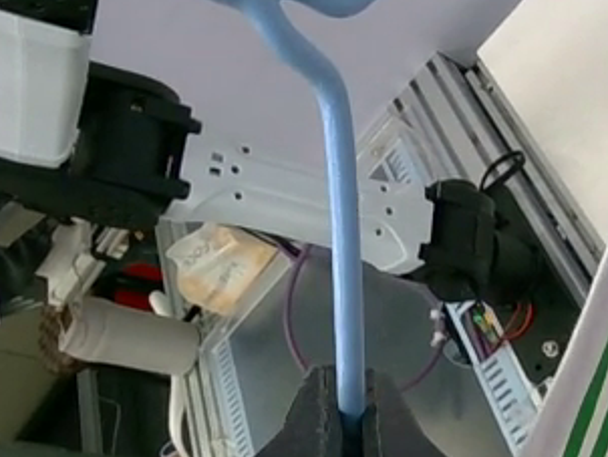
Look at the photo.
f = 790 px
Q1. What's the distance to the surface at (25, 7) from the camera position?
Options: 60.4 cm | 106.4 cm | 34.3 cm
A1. 34.3 cm

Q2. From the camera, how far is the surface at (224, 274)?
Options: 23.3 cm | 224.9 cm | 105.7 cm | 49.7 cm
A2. 105.7 cm

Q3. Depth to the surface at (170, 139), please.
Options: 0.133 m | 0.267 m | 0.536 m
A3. 0.536 m

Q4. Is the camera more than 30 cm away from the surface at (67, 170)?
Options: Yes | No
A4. Yes

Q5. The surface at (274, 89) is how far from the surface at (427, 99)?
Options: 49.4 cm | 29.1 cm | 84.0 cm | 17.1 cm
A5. 17.1 cm

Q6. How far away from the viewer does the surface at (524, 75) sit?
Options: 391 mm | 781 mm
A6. 781 mm

